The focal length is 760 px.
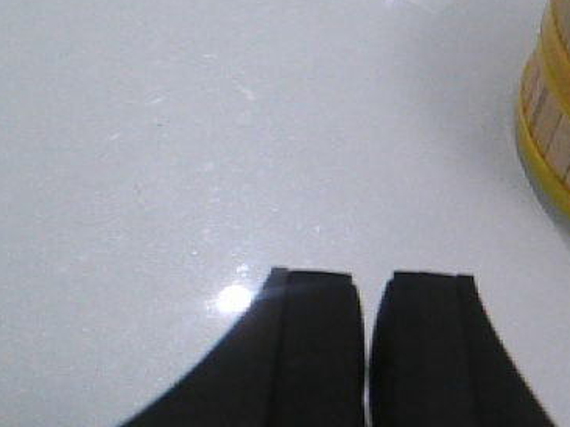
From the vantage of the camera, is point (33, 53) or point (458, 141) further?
point (33, 53)

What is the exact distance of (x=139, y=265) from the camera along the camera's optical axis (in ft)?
1.20

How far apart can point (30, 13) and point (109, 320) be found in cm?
22.6

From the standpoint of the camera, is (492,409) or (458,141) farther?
(458,141)

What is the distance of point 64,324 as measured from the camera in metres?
0.35

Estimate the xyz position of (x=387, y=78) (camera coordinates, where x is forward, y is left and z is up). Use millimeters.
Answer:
(452, -61, 81)

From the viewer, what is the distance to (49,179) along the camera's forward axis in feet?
1.30

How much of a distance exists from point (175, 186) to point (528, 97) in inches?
7.73

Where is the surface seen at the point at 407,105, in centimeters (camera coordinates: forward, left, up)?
(43.8, -7.1, 6.3)

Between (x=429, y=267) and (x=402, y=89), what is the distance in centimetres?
12.6

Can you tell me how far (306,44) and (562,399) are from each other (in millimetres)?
257

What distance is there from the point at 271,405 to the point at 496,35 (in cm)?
44.1

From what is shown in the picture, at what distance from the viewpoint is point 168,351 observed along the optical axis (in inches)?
13.40

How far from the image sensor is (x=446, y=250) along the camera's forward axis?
37.5cm

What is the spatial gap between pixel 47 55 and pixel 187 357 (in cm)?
21.5

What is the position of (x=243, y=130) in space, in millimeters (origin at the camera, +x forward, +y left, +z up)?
(422, 23, 46)

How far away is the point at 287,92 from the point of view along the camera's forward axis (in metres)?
0.44

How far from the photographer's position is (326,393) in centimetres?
8.8

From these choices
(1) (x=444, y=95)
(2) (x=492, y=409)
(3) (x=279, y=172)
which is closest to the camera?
(2) (x=492, y=409)

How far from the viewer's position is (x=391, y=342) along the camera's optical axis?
0.10 metres

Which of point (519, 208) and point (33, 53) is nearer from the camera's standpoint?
point (519, 208)

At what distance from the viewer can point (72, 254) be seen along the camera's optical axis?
37.0 centimetres

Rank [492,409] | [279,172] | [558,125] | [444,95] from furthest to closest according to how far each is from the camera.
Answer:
1. [444,95]
2. [279,172]
3. [558,125]
4. [492,409]
